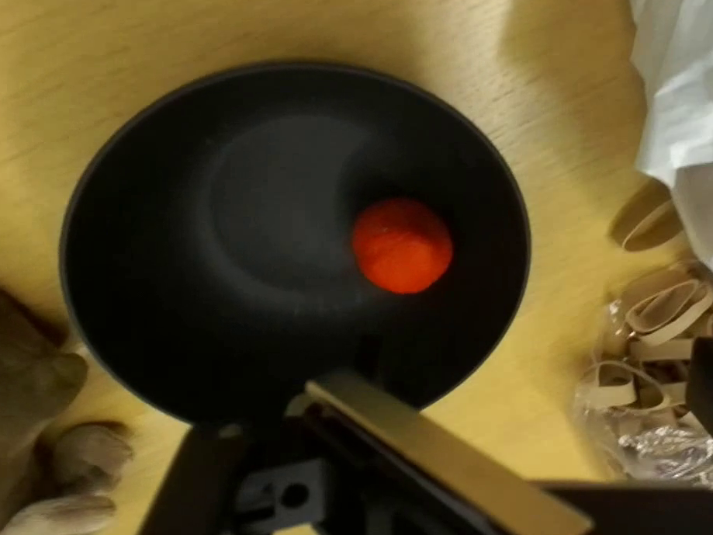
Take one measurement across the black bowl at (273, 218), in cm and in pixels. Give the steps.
Real span ≈ 16.3 cm
Edge pixels: (60, 264), (526, 217)
Apparent span = √((526 - 60)² + (264 - 217)²) = 468 px
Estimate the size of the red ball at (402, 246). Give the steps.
Real span ≈ 4.3 cm
Edge pixels: (390, 198), (415, 294)
Apparent span = √((415 - 390)² + (294 - 198)²) = 99 px
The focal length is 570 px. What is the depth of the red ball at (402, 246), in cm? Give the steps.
Distance from the camera = focal length × real span / apparent span = 570 × 4.3 / 99 = 24.8 cm
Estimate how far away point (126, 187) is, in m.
0.20
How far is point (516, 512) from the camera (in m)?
0.08
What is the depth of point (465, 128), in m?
0.20
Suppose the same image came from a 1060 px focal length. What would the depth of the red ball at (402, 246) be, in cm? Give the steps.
Distance from the camera = focal length × real span / apparent span = 1060 × 4.3 / 99 = 46.0 cm
